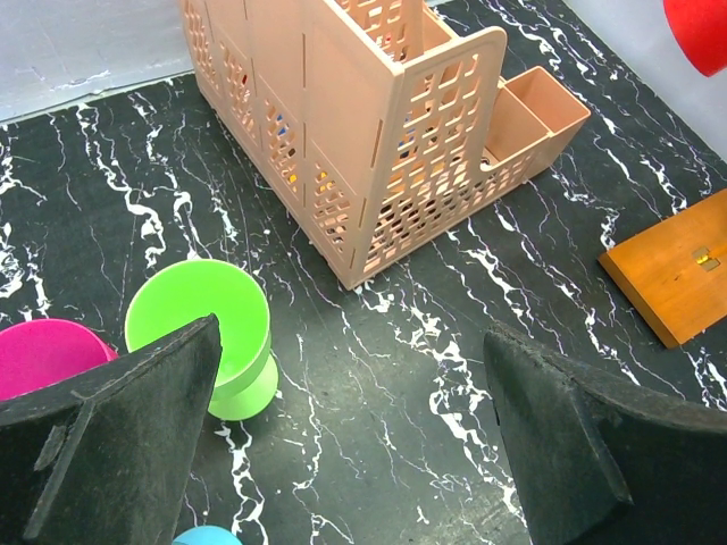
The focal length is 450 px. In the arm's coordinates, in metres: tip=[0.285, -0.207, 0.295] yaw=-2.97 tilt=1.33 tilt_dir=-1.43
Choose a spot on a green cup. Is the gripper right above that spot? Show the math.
Green cup: pixel (243, 311)
Going straight down, the gripper lands at: (314, 433)
Error right in the picture ≈ -0.056 m
Error up in the picture ≈ 0.059 m
Picture right, in the arm's axes = (cos(yaw), sin(yaw)) = (cos(-2.97), sin(-2.97)) = (-0.985, -0.171)
Picture up, in the arm's axes = (-sin(yaw), cos(yaw)) = (0.171, -0.985)
Move = error right · picture right + error up · picture up = -0.056 · (-0.985, -0.171) + 0.059 · (0.171, -0.985) = (0.065, -0.049) m
Goal = tip + move = (0.285, -0.207) + (0.065, -0.049) = (0.350, -0.256) m
Length of the move = √(0.065² + (-0.049)²) = 0.081 m
Lined up (within 0.02 m)? 0.081 ≥ 0.02, so no
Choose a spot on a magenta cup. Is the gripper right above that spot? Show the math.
Magenta cup: pixel (44, 346)
Going straight down, the gripper lands at: (314, 433)
Error right in the picture ≈ -0.167 m
Error up in the picture ≈ 0.027 m
Picture right, in the arm's axes = (cos(yaw), sin(yaw)) = (cos(-2.97), sin(-2.97)) = (-0.985, -0.171)
Picture up, in the arm's axes = (-sin(yaw), cos(yaw)) = (0.171, -0.985)
Move = error right · picture right + error up · picture up = -0.167 · (-0.985, -0.171) + 0.027 · (0.171, -0.985) = (0.169, 0.002) m
Goal = tip + move = (0.285, -0.207) + (0.169, 0.002) = (0.454, -0.205) m
Length of the move = √(0.169² + 0.002²) = 0.169 m
Lined up (within 0.02 m)? 0.169 ≥ 0.02, so no
